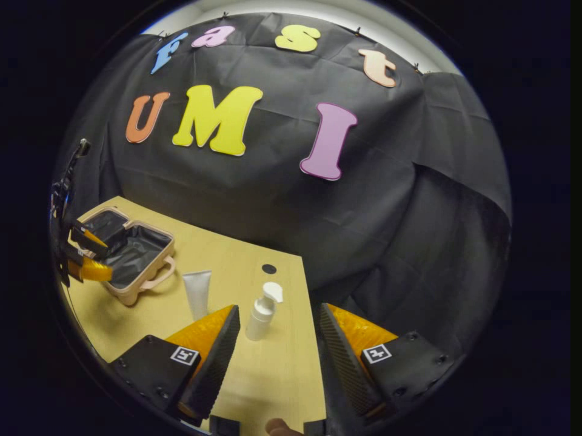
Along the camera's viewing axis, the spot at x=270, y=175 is 74.3 centimeters out.
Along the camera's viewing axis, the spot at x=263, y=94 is 62.3 centimeters out.
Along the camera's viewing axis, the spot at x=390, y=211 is 81.6 centimeters out.
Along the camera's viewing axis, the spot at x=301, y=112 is 65.9 centimeters out.
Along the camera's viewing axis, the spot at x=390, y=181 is 78.4 centimeters out.
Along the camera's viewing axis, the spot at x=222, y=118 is 65.1 centimeters out.
